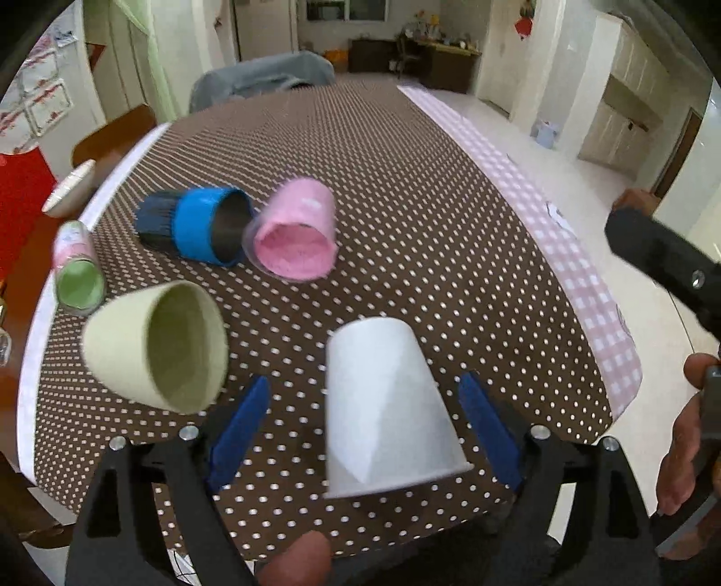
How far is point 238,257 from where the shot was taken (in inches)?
9.05

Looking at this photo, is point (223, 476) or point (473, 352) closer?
point (223, 476)

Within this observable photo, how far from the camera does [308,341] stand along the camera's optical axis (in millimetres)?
195

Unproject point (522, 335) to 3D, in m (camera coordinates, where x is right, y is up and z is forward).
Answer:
(0.132, -0.028, 0.200)

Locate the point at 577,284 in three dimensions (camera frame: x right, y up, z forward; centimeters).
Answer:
(23.0, 1.8, 23.0)

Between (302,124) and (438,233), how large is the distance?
33.0 centimetres

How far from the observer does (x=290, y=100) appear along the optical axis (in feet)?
1.61

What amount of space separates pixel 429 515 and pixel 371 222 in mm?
249

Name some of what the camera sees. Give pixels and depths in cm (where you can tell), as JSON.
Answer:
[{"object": "white paper cup", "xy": [383, 406], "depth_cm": 11.9}, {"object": "pale green cup", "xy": [158, 343], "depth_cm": 17.4}, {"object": "pink cup", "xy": [295, 235], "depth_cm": 20.9}, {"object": "small green-lidded jar", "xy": [77, 271]}, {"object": "blue cup", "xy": [198, 226], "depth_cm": 18.3}]

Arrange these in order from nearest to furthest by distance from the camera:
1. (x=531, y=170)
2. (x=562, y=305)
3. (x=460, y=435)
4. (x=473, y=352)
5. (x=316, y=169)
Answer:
1. (x=460, y=435)
2. (x=473, y=352)
3. (x=562, y=305)
4. (x=316, y=169)
5. (x=531, y=170)

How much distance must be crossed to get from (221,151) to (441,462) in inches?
18.68

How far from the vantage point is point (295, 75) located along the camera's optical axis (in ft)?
2.11

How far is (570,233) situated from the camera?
0.27 metres

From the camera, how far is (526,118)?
6.672 feet

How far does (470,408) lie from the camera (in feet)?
0.34

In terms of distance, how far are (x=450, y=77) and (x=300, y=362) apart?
12.991ft

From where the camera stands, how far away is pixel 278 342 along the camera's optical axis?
193 millimetres

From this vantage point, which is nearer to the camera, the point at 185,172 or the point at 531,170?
the point at 185,172
